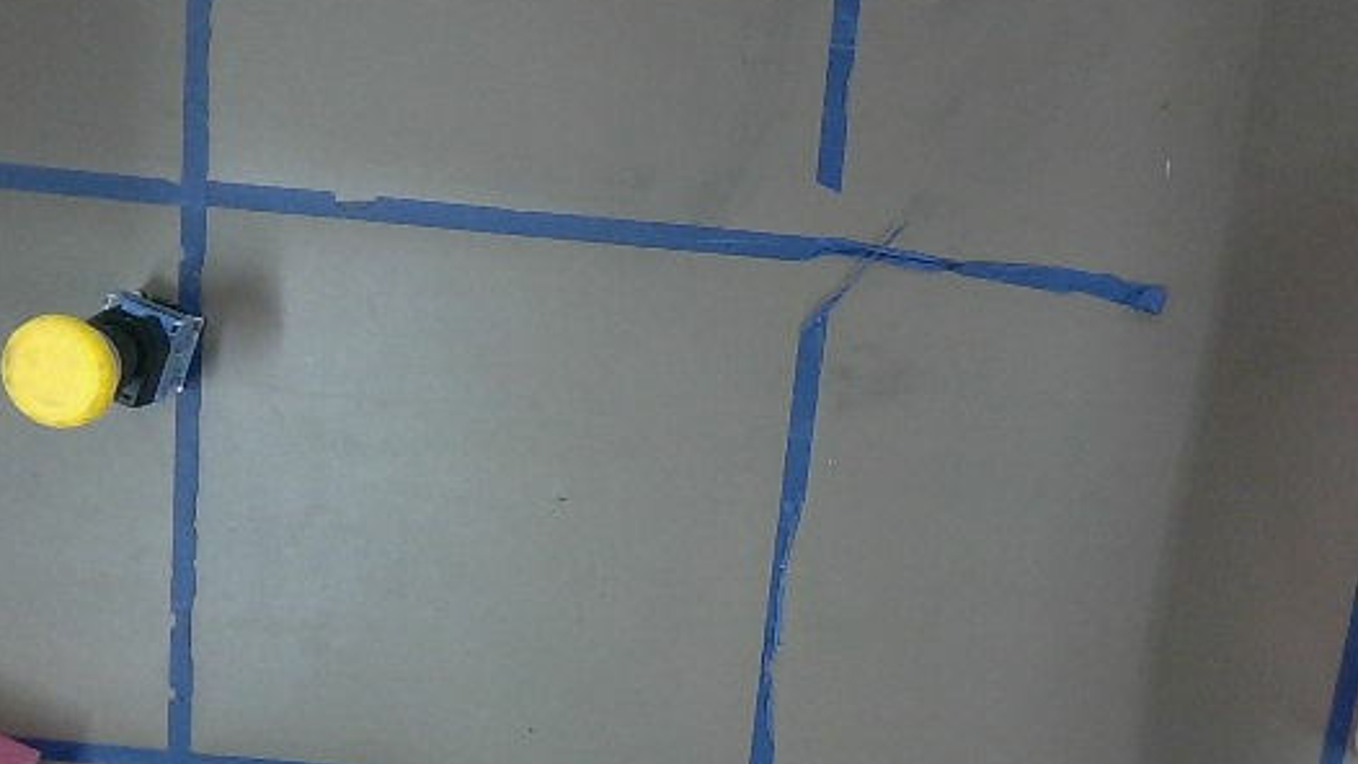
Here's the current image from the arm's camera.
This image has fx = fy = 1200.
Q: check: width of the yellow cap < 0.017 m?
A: No
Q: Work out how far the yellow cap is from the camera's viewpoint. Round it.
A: 0.39 m
